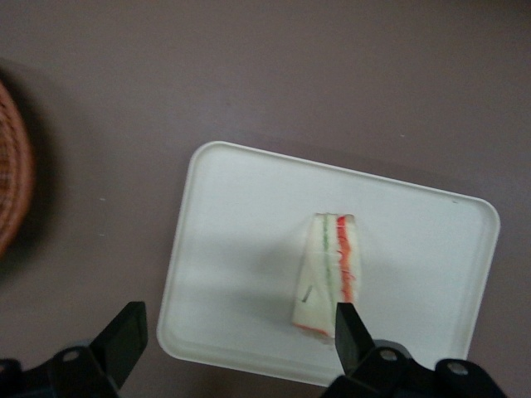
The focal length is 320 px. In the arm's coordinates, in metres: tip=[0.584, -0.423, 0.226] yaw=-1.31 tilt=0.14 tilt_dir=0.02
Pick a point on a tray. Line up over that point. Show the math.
Tray: pixel (241, 249)
Spot straight below the gripper: (250, 241)
Gap right in the image ≈ -0.012 m
Gap up in the image ≈ -0.009 m
Image right, in the arm's axes = (cos(yaw), sin(yaw)) = (cos(-1.31), sin(-1.31)) = (0.258, -0.966)
Image up, in the arm's axes = (-sin(yaw), cos(yaw)) = (0.966, 0.258)
Move = gap right × image right + gap up × image up = -0.012 × (0.258, -0.966) + (-0.009) × (0.966, 0.258) = (-0.012, 0.009) m
Target = tip + move = (0.584, -0.423) + (-0.012, 0.009) = (0.572, -0.414) m
Distance to move = √((-0.012)² + 0.009²) = 0.015 m
Lined up before moving (within 0.02 m)? 0.015 < 0.02, so yes
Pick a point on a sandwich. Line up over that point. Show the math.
Sandwich: pixel (328, 278)
Spot straight below the gripper: (250, 241)
Gap right in the image ≈ 0.086 m
Gap up in the image ≈ -0.038 m
Image right, in the arm's axes = (cos(yaw), sin(yaw)) = (cos(-1.31), sin(-1.31)) = (0.258, -0.966)
Image up, in the arm's axes = (-sin(yaw), cos(yaw)) = (0.966, 0.258)
Move = gap right × image right + gap up × image up = 0.086 × (0.258, -0.966) + (-0.038) × (0.966, 0.258) = (-0.015, -0.093) m
Target = tip + move = (0.584, -0.423) + (-0.015, -0.093) = (0.569, -0.516) m
Distance to move = √((-0.015)² + (-0.093)²) = 0.094 m
Lined up before moving (within 0.02 m)? 0.094 ≥ 0.02, so no
